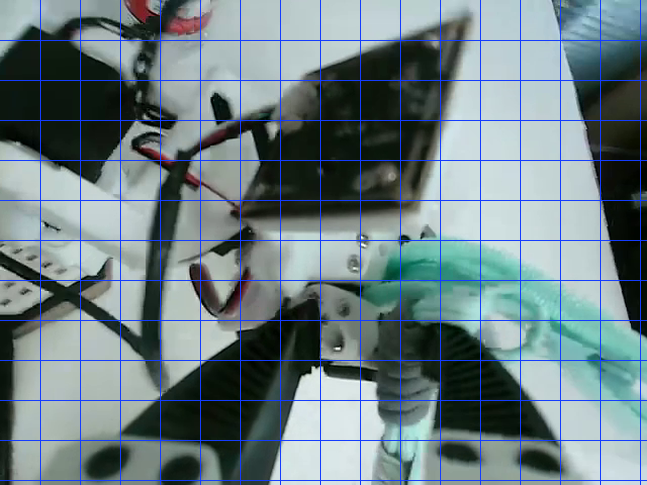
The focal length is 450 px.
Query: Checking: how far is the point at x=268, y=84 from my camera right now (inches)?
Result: 13.5
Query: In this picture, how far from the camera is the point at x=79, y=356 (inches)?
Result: 10.9
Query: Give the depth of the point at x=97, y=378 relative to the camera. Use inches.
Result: 11.0
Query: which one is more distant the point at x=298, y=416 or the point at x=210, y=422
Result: point at x=298, y=416
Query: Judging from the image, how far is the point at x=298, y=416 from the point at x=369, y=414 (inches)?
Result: 2.1
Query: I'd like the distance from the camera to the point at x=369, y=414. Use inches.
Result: 13.1
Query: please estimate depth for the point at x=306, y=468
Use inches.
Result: 12.3
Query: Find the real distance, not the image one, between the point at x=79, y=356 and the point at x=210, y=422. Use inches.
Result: 9.4
